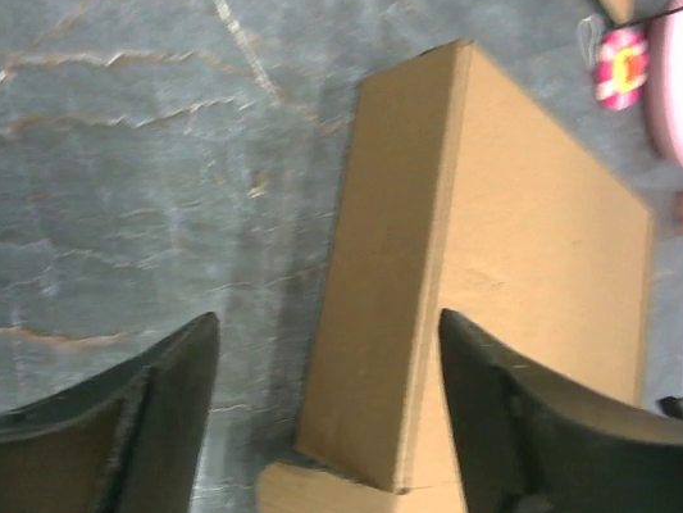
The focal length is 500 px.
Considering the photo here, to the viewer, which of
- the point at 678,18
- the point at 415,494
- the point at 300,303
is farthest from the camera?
the point at 678,18

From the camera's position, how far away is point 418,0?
28.4cm

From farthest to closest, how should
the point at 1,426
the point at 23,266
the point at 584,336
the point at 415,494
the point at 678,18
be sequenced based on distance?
the point at 678,18 → the point at 584,336 → the point at 415,494 → the point at 23,266 → the point at 1,426

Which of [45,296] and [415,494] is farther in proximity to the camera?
[415,494]

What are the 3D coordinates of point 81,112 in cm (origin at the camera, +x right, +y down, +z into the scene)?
(-8.6, -4.8, 16.4)

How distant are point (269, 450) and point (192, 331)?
0.11 metres

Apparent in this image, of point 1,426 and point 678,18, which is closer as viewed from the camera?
point 1,426

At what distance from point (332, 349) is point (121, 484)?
14.1 cm

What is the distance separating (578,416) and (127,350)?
14.8cm

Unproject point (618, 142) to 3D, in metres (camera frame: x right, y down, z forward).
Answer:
(0.272, -0.111, 0.495)

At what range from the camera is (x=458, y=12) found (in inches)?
12.24

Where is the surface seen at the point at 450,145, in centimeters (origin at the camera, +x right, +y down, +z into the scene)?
(4.4, -4.4, 20.3)

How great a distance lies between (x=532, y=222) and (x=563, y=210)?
1.37 inches

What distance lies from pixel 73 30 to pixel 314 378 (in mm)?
162

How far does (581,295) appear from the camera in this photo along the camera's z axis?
28.8 centimetres

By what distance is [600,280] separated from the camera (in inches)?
12.08

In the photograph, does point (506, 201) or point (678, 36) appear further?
point (678, 36)

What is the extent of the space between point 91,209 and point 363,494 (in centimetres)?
14.0

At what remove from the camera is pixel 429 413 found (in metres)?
0.19

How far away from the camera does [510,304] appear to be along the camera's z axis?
235 millimetres

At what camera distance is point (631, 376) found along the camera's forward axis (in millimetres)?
348

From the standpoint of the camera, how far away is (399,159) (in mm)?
218

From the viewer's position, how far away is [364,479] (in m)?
0.19
